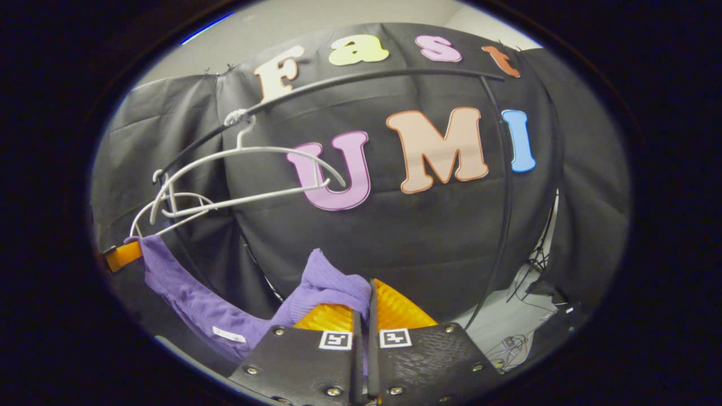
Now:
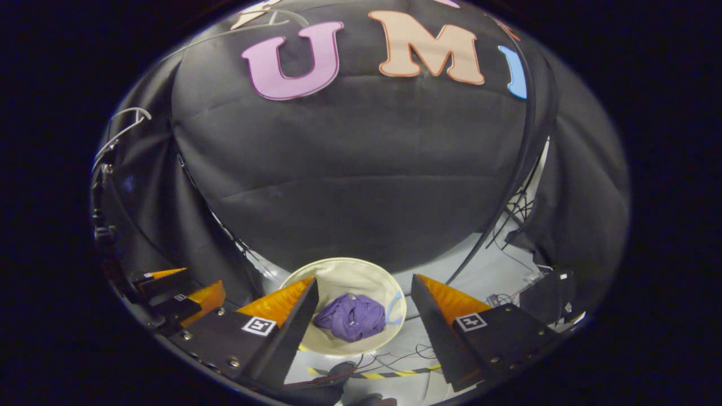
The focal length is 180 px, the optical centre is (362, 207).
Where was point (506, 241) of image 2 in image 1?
[527, 292]
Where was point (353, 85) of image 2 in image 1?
[382, 199]
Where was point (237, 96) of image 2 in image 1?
[290, 199]
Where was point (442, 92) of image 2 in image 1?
[452, 195]
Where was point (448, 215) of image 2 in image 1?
[464, 286]
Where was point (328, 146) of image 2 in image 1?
[367, 246]
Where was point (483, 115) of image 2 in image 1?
[488, 204]
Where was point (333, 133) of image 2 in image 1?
[370, 237]
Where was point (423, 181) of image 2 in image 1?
[440, 266]
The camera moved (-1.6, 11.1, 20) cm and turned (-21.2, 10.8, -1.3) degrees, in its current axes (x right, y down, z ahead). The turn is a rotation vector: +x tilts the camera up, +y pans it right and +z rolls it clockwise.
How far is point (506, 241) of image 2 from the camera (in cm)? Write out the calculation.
In image 1: (527, 292)
Lens distortion: too large to triangulate
Depth ≈ 103.4 cm
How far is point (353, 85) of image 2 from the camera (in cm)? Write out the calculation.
In image 1: (382, 199)
Lens distortion: too large to triangulate
Depth ≈ 36.3 cm
